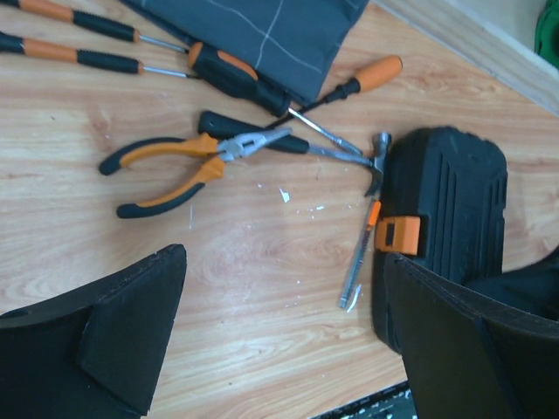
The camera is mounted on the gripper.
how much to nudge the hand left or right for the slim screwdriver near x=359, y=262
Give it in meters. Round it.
Around 0.08 meters to the right.
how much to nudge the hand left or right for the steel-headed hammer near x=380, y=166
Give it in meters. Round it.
Around 0.10 meters to the right.
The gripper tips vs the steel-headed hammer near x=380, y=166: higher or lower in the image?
The gripper tips are lower in the image.
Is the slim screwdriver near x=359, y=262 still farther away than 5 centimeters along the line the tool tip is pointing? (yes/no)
yes
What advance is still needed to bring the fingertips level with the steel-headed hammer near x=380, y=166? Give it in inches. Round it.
Approx. 8 inches.
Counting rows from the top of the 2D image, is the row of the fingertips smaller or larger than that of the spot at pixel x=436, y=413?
The row number is smaller for the fingertips.
